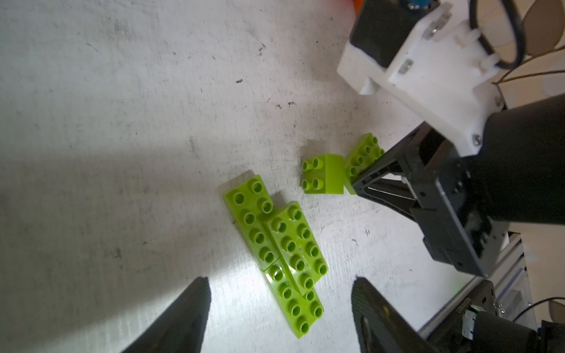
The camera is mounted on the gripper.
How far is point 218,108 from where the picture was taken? Maybe 15.4 cm.
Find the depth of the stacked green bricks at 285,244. 14.9 cm from the camera.
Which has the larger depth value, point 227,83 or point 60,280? Looks like point 227,83.
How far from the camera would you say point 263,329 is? Estimated at 15.8 cm.
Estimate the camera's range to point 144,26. Point 144,26 sits about 13.6 cm away.
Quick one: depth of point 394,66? Somewhere near 11.2 cm.
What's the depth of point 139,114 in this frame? About 13.0 cm from the camera.
